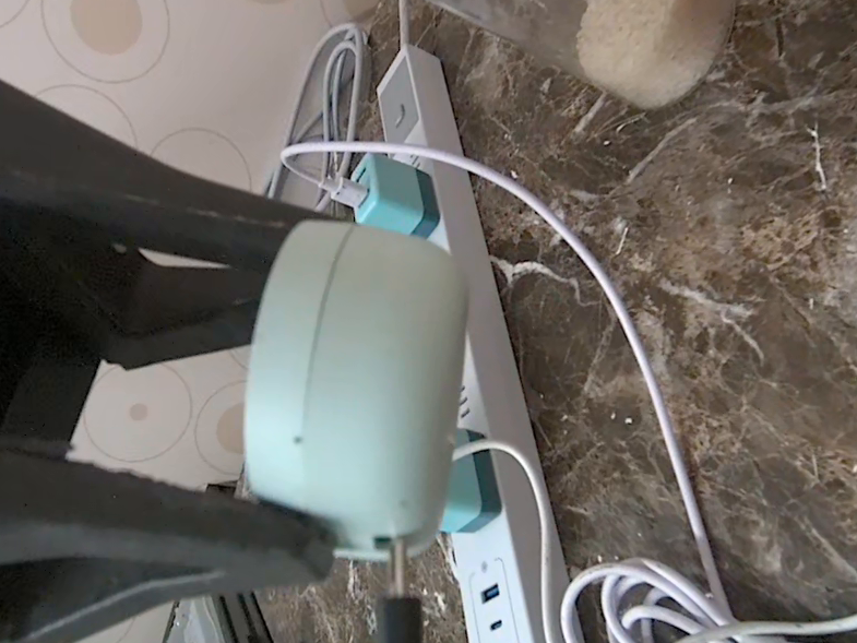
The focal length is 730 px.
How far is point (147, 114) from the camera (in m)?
0.679
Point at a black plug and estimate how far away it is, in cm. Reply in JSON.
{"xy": [397, 630], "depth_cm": 9.3}
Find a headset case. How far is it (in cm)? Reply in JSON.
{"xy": [365, 362], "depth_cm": 9.1}
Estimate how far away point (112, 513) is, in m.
0.095
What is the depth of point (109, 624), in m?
0.125
